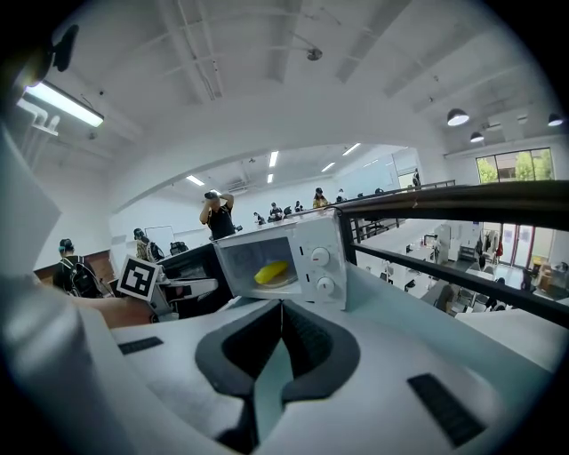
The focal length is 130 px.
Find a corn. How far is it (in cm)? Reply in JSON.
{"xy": [271, 271], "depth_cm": 48.3}
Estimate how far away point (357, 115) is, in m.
2.116
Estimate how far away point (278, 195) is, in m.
5.164
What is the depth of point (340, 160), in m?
5.155
